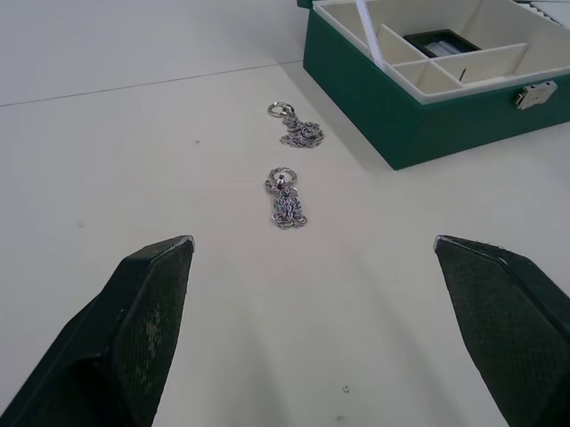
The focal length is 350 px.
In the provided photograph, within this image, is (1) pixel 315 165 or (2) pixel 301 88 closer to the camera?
(1) pixel 315 165

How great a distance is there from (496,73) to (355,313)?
0.33m

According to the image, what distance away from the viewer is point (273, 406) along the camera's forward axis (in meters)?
0.17

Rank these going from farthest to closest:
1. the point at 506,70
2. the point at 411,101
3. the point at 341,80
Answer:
the point at 506,70 > the point at 341,80 > the point at 411,101

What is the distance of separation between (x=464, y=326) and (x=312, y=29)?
312 mm

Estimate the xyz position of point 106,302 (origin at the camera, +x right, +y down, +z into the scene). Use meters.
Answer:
(-0.033, 0.016, 0.064)

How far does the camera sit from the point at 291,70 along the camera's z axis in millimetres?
356

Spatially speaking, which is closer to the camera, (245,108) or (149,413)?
(149,413)

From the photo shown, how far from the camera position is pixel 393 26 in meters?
0.37

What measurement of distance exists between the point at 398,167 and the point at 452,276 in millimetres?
194

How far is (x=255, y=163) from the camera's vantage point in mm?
277

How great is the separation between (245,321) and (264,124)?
0.17 metres

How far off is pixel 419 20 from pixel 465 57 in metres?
0.08

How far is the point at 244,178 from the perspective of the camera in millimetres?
267

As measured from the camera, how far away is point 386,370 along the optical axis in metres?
0.18

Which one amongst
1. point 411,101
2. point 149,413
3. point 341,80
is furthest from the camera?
point 341,80

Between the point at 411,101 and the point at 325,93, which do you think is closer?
the point at 411,101

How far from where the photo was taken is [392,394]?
6.82 inches

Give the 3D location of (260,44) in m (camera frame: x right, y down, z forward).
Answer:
(-0.026, -0.187, 0.384)

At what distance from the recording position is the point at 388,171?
0.28 metres

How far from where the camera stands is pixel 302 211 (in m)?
0.25

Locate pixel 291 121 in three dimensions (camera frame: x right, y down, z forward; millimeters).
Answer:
(6, -80, 302)

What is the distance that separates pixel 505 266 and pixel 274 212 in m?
0.18
